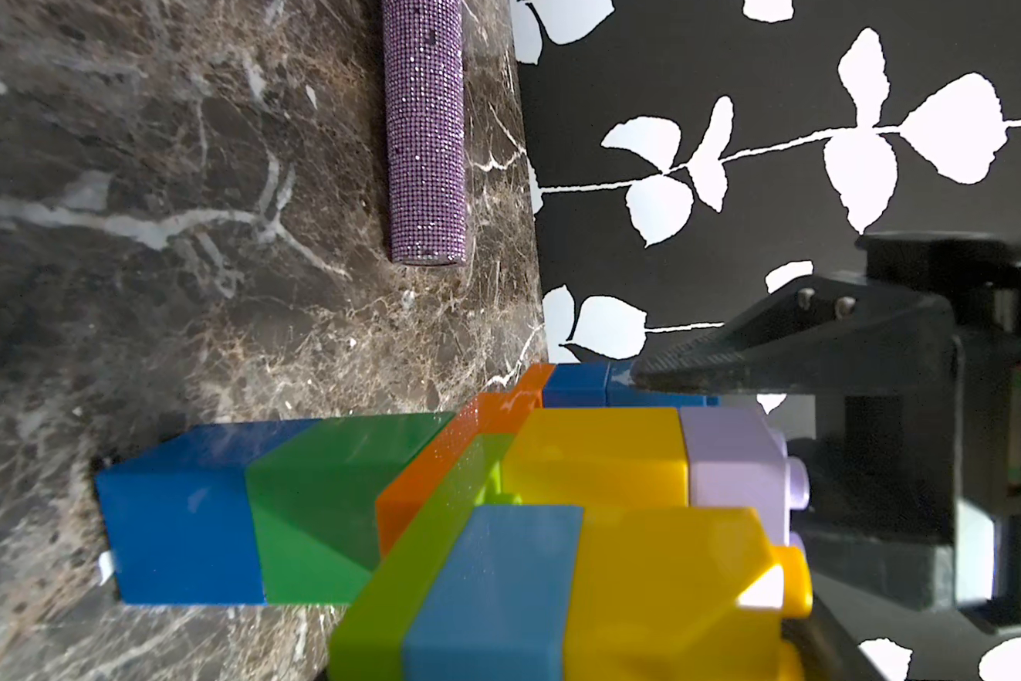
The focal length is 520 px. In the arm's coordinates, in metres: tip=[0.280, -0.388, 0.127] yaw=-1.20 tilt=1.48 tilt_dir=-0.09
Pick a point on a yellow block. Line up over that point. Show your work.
Yellow block: at (593, 458)
Spot straight below the gripper: (65, 626)
Offset right in the picture ≈ -0.006 m, ignoring height (the point only appears right of the landing spot because of the viewpoint)
Offset up in the picture ≈ 0.025 m
Picture right, in the arm's axes = (cos(yaw), sin(yaw)) = (cos(-1.20), sin(-1.20)) = (0.362, -0.932)
Picture up, in the arm's axes = (-sin(yaw), cos(yaw)) = (0.932, 0.362)
Move = offset right × picture right + offset up × picture up = -0.006 × (0.362, -0.932) + 0.025 × (0.932, 0.362) = (0.021, 0.015) m
Goal = tip + move = (0.280, -0.388) + (0.021, 0.015) = (0.301, -0.373) m
Length of the move = √(0.021² + 0.015²) = 0.026 m
Lined up before the move (within 0.02 m)? 0.026 ≥ 0.02, so no
